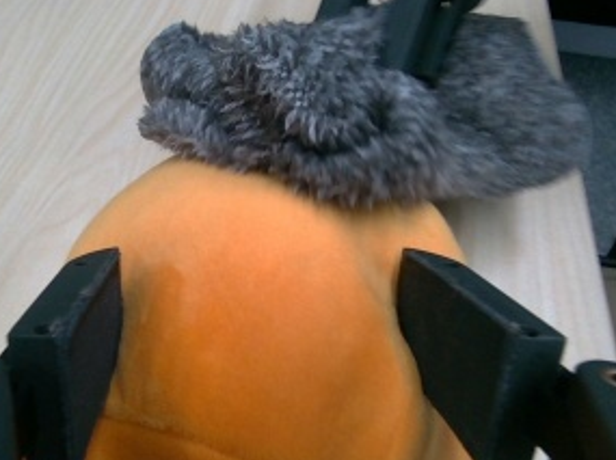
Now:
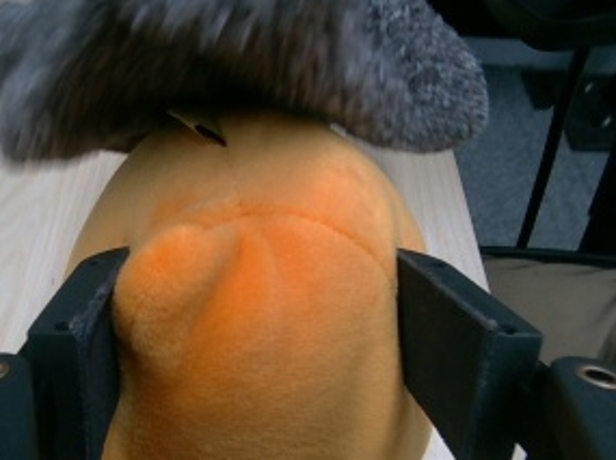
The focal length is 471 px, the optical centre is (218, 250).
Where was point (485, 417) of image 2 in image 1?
on the gripper
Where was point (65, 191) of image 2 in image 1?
[146, 142]
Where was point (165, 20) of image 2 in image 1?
moved
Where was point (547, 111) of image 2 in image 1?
out of view
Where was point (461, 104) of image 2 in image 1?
moved
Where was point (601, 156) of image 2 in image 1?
out of view
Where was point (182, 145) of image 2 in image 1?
moved
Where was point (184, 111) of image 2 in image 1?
moved
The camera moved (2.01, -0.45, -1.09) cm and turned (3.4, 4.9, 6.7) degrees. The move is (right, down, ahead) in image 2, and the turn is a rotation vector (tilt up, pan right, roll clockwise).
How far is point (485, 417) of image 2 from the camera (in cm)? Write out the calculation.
Match in image 1: it moves with the camera, so can't triangulate
Depth ≈ 7.0 cm
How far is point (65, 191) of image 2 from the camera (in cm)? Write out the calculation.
Match in image 1: (146, 142)
Lens distortion: small
Corrected for the turn = (146, 142) rotated by (-3.4, -4.9, -6.7) degrees = (95, 181)
Parallax in x = 95 − 65 = 30 px
Pixels from centre = 95 − 218 = -123 px
Depth = (focal length × move right − pixels from centre × move ahead) ÷ parallax = (471 × 2.01 − (-123) × (-1.09)) ÷ 30 = (946.71 − 134.07) ÷ 30 = 812.64 ÷ 30 = 27.1 cm
